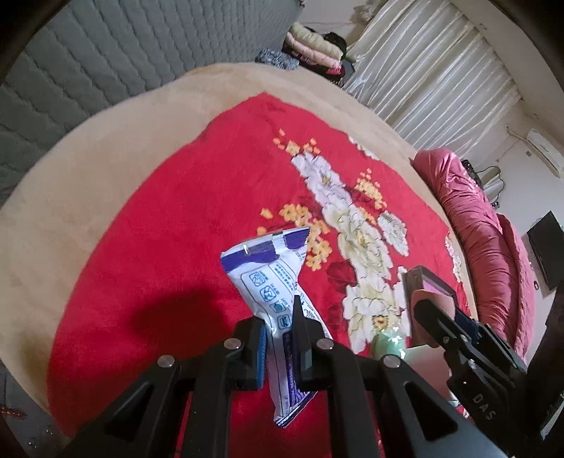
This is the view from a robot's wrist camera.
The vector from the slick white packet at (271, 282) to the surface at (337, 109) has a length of 96.8 cm.
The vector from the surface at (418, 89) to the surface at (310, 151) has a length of 267.7 cm.
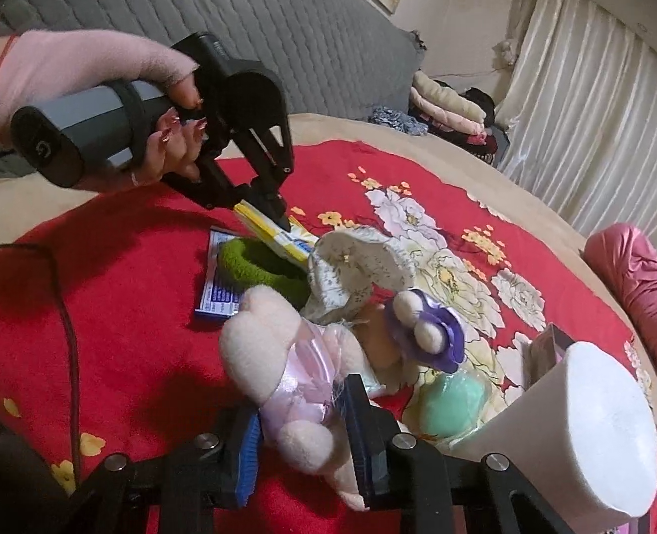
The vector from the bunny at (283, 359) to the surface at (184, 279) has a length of 14.0 cm.
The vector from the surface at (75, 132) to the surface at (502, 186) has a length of 136.1 cm.
